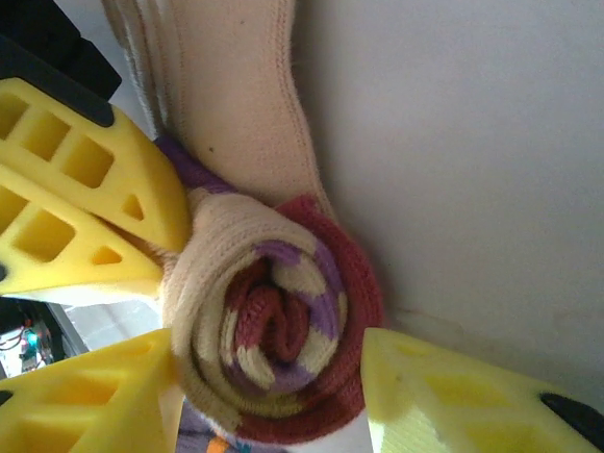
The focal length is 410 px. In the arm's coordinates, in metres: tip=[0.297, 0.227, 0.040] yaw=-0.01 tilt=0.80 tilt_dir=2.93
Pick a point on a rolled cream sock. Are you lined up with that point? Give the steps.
Rolled cream sock: at (271, 307)
Spot straight below the gripper: (274, 349)
Offset right in the image ≈ -0.001 m
Offset up in the image ≈ 0.010 m
Image right, in the arm's axes = (cos(yaw), sin(yaw)) = (cos(-0.01), sin(-0.01)) = (1.000, -0.010)
Image up, in the arm's axes = (-sin(yaw), cos(yaw)) = (0.010, 1.000)
Move = offset right × image right + offset up × image up = -0.001 × (1.000, -0.010) + 0.010 × (0.010, 1.000) = (-0.001, 0.010) m
New position = tip + move = (0.297, 0.227) + (-0.001, 0.010) = (0.296, 0.237) m
Distance to move = √((-0.001)² + 0.010²) = 0.010 m
Lined up (within 0.02 m)? 0.010 < 0.02, so yes
